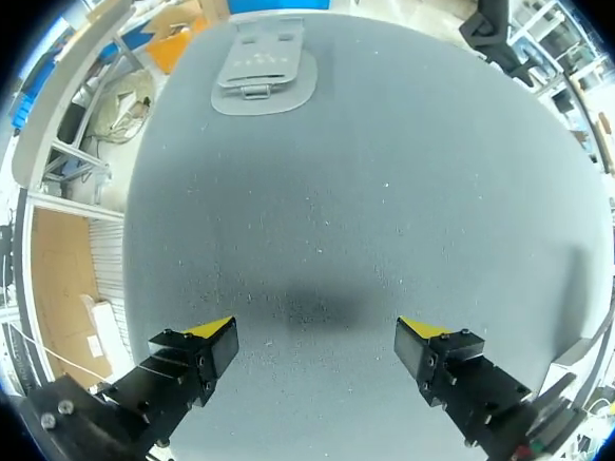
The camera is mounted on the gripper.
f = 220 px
Find the depth of the point at (191, 192). Use inches. Answer: 5.5
Find the depth of the point at (231, 222). Use inches. Answer: 5.4
Find the depth of the point at (318, 61). Use inches. Answer: 6.1
Find the depth of the point at (299, 235). Use inches. Answer: 5.4
Find the depth of the point at (357, 267). Use inches. Answer: 5.3
